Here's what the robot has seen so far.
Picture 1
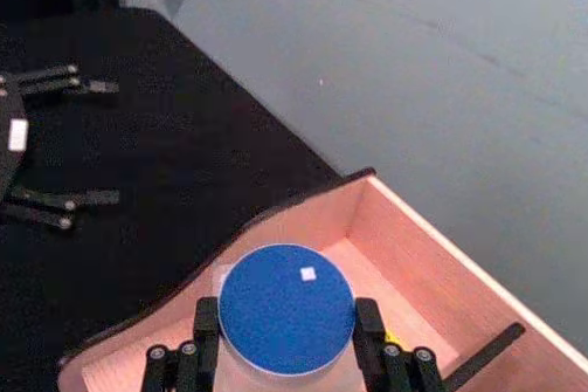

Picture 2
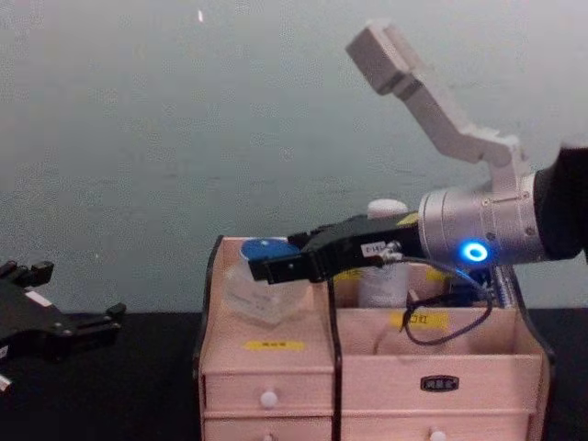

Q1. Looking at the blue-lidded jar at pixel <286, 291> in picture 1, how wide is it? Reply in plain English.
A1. The blue-lidded jar at pixel <286, 291> in picture 1: about 44mm.

